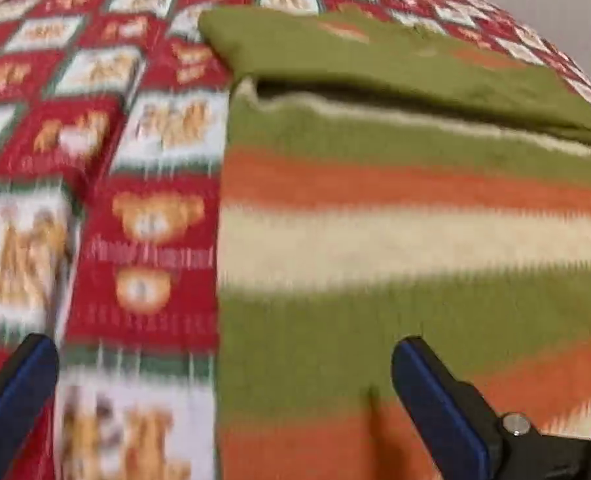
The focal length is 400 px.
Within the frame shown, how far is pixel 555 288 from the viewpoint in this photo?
7.13 inches

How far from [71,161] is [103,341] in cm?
11.9

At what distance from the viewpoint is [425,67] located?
294 mm

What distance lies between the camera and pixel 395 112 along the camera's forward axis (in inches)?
10.07

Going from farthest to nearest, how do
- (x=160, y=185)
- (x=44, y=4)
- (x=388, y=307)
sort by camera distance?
(x=44, y=4) > (x=160, y=185) > (x=388, y=307)

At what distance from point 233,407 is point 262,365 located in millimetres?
18

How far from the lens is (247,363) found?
13.4 centimetres

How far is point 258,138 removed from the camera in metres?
0.202

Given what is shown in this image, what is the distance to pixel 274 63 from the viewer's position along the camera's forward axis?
0.243 m

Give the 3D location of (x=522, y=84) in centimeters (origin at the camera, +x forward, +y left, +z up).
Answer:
(35.2, -24.6, 15.6)

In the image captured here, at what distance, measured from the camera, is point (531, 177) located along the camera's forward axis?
0.241m

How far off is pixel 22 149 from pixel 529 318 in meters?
0.295

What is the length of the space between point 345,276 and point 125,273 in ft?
0.297

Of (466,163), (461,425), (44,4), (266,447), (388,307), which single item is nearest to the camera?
(461,425)

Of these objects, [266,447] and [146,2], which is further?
[146,2]

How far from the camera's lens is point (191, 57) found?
0.300 metres

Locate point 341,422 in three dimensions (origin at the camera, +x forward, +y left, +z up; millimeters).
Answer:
(129, -18, -62)

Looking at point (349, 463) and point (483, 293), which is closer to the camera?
point (349, 463)

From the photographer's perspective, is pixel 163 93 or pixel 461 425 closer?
pixel 461 425

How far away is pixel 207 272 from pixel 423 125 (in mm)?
176

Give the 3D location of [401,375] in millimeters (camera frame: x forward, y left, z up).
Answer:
(108, -31, -38)

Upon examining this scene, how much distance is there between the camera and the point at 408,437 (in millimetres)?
129
